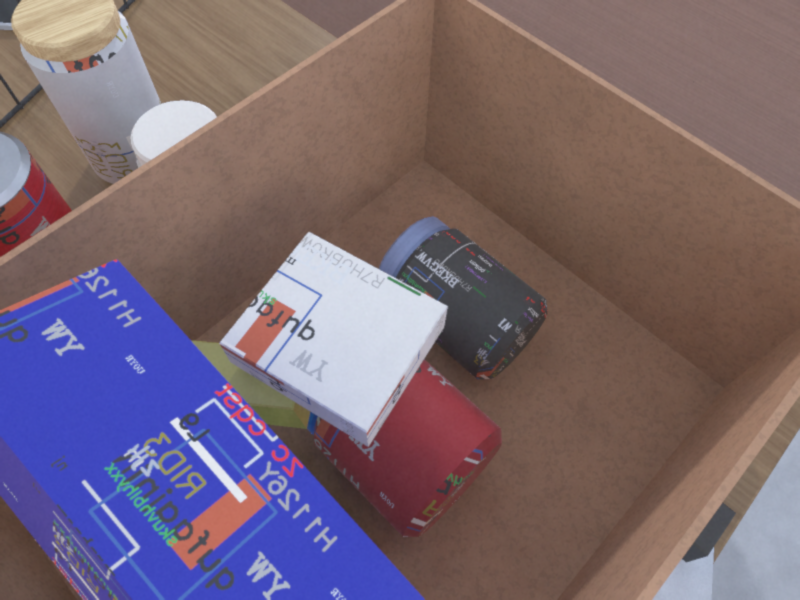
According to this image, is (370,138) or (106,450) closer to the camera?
(106,450)

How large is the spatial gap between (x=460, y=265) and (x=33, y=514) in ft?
0.888

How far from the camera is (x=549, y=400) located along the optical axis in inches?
17.54

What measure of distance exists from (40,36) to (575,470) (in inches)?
17.62

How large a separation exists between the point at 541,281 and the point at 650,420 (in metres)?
0.127

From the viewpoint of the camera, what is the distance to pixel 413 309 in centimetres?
32.3

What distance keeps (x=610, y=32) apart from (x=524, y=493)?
57.3 cm

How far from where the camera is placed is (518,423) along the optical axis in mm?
437

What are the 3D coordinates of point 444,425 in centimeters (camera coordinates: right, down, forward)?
(2.4, 6.8, 35.0)

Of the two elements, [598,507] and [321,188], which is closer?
[598,507]

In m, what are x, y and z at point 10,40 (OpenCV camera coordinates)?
(-0.376, -0.250, 0.619)

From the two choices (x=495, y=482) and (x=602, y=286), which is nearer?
(x=495, y=482)

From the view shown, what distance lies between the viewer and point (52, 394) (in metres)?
0.215

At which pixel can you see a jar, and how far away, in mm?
[415,452], 343 mm

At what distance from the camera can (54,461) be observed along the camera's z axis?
0.203 m

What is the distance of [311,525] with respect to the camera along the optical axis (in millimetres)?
225

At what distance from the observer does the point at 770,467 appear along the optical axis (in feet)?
1.410

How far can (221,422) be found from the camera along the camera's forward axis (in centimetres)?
23.3
